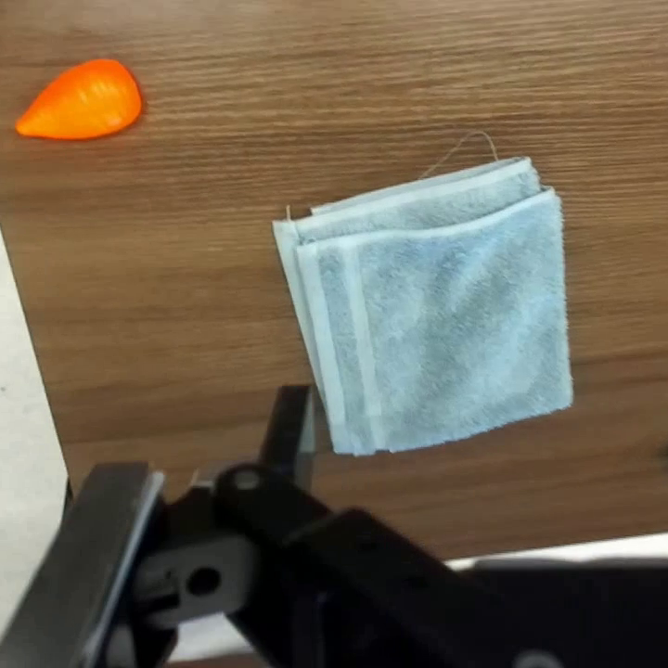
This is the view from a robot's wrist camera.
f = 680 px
Operator: Give the depth of the towel relative to the camera. (in cm)
Robot: 46.0
Operator: Not the length, the width: how wide is the towel (cm)?
Robot: 18.1
